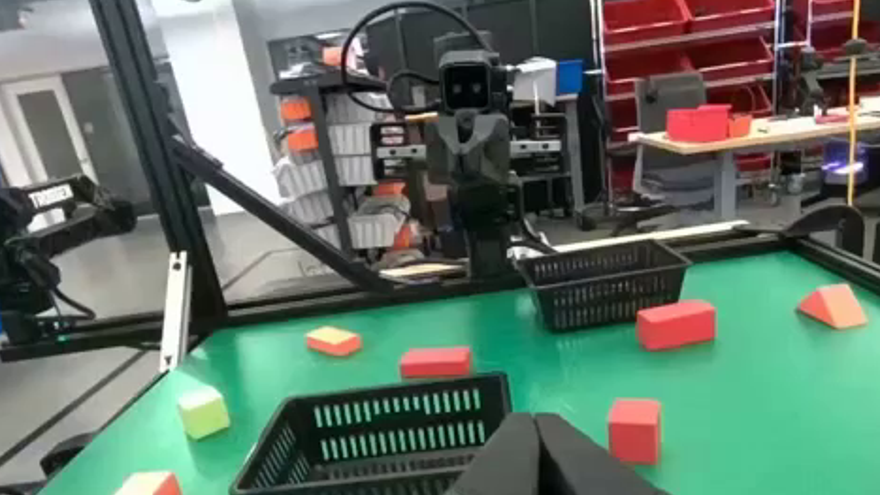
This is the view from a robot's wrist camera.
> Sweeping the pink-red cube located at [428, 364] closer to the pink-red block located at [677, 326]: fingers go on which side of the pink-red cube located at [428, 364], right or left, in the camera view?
left
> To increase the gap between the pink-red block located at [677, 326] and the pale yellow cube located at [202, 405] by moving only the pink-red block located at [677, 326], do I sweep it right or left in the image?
right
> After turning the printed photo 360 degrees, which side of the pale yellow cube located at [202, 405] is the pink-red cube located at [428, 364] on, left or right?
right
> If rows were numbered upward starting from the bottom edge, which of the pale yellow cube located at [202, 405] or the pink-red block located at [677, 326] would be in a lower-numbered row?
the pale yellow cube
